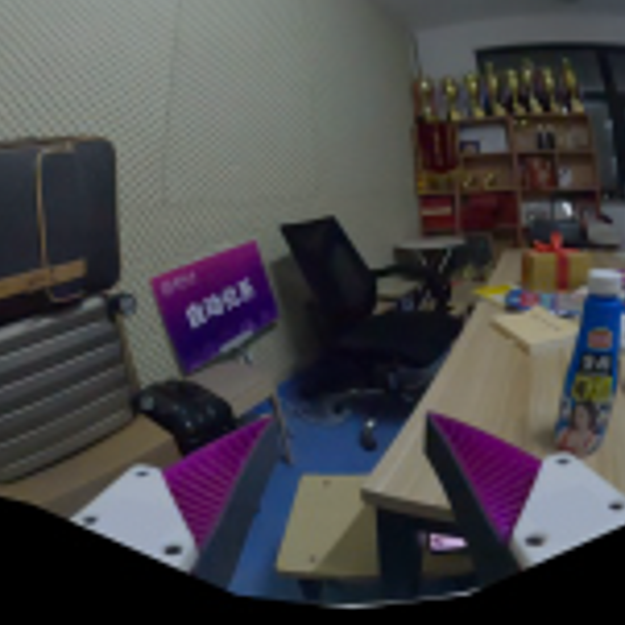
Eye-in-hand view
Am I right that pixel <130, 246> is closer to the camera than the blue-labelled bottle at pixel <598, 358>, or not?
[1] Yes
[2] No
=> 2
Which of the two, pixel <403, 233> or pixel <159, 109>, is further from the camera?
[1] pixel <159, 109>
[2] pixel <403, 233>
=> 2
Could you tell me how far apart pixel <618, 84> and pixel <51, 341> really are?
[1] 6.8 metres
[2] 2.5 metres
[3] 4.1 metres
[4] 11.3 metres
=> 3
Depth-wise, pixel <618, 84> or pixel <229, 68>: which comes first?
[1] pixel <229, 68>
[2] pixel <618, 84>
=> 1
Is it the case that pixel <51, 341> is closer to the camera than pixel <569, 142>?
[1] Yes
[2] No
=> 1
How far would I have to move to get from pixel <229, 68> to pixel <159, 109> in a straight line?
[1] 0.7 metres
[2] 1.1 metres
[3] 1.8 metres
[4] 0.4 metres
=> 4
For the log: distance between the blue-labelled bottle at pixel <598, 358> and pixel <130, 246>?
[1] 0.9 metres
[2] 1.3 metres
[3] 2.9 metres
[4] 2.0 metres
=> 2
